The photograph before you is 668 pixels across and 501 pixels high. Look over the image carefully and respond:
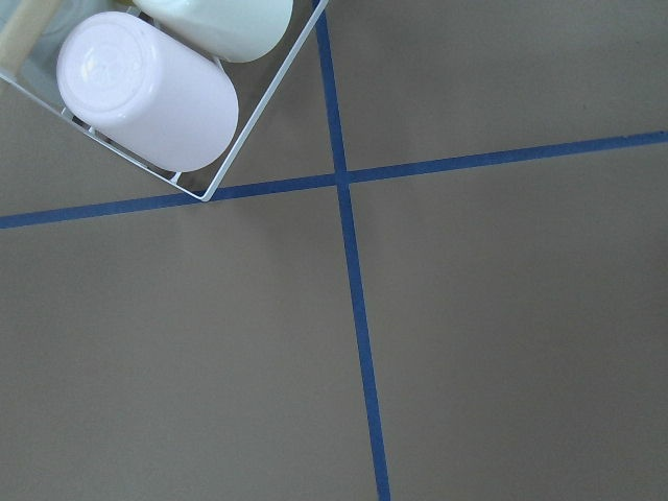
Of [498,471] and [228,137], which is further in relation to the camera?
[498,471]

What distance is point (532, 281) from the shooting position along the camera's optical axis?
39.0 cm

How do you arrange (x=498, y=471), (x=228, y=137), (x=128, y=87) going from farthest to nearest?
(x=498, y=471) > (x=228, y=137) > (x=128, y=87)

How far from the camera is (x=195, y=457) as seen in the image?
383 millimetres

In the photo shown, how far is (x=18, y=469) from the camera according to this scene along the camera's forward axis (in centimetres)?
38.3

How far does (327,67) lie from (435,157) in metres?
0.12

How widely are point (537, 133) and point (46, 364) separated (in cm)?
43.8

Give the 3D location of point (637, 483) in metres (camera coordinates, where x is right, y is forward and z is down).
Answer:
(0.240, 0.382, 0.183)

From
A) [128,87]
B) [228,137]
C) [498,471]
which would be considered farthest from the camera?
[498,471]

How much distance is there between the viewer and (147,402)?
0.39 meters

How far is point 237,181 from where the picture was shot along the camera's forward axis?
0.40 meters

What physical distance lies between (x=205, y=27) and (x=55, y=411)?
0.32m

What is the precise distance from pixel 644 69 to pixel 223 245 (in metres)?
0.38

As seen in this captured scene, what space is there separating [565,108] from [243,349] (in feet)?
1.07

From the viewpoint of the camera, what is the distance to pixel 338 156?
0.40 metres

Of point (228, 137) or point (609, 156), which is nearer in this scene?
point (228, 137)

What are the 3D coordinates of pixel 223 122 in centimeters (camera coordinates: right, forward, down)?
(-6.6, 28.9, -7.8)

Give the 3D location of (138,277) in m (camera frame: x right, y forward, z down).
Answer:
(-0.158, 0.391, 0.019)

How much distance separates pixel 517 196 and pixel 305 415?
0.804 feet

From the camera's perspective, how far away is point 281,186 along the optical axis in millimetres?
394

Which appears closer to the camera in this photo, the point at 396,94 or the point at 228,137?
the point at 228,137

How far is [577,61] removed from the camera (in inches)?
15.74

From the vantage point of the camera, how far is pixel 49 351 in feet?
1.27
